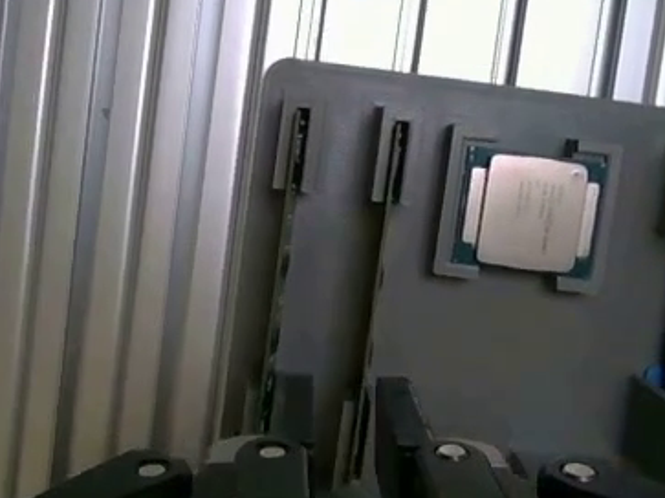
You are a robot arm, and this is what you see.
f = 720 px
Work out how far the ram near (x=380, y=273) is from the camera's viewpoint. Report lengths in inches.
about 11 in
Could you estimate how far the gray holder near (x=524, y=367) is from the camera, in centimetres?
about 30 cm
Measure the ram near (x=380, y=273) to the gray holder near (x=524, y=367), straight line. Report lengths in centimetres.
about 7 cm
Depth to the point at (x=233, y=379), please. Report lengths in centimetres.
about 30 cm
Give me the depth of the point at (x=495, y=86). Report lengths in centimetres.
about 28 cm
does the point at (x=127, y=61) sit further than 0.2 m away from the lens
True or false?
true
